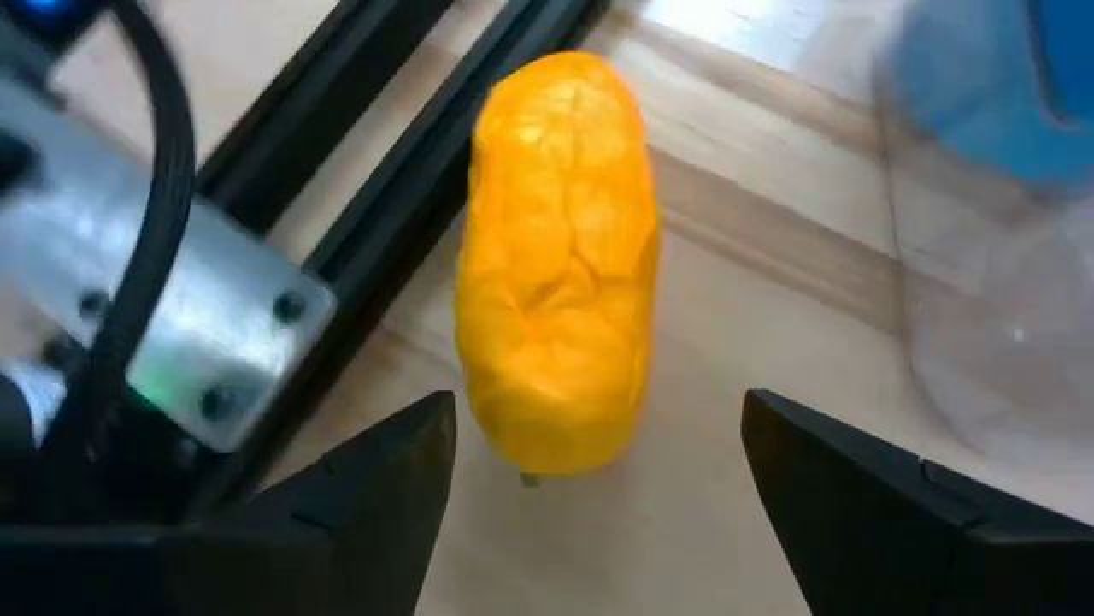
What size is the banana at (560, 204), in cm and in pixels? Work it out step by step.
True span ≈ 10.3 cm
Endpoints: (543, 474), (571, 52)
Span in the image = √((571 - 543)² + (474 - 52)²) = 423 px
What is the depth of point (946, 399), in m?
0.14
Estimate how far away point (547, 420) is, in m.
0.11
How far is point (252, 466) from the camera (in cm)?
15.4
